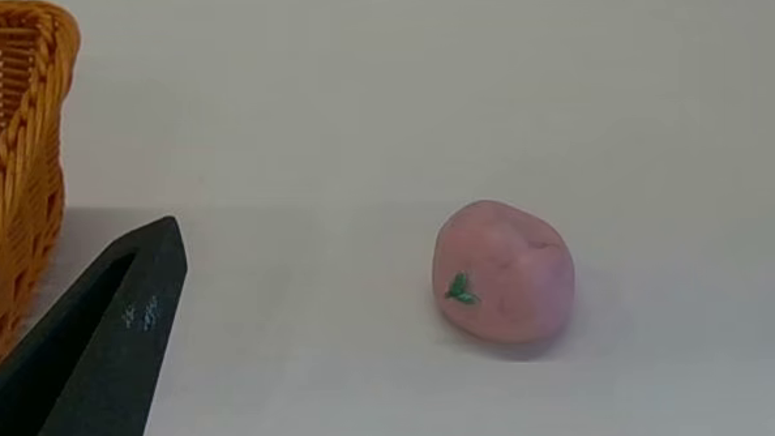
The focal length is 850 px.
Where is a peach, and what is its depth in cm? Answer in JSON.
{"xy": [501, 273], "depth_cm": 31.6}
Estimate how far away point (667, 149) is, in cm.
44.2
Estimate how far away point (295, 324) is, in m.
0.352
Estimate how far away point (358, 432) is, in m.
0.309
